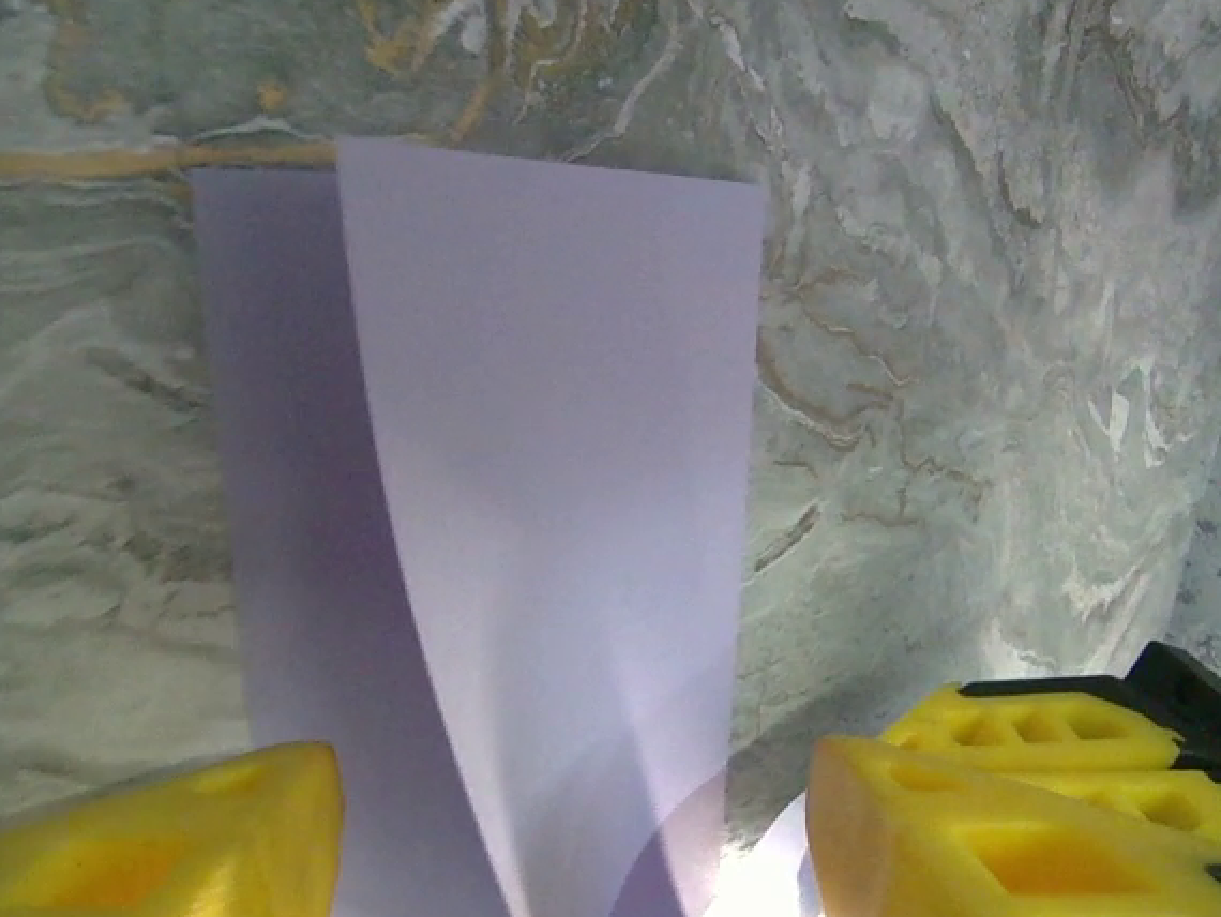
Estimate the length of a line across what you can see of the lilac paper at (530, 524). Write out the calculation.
True size ≈ 11.6 cm
Opposite edges: (507, 903), (552, 165)
Apparent size = √((552 - 507)² + (903 - 165)²) = 739 px
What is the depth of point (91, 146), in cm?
7.8
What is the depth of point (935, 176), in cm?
18.8
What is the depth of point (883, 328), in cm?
18.8
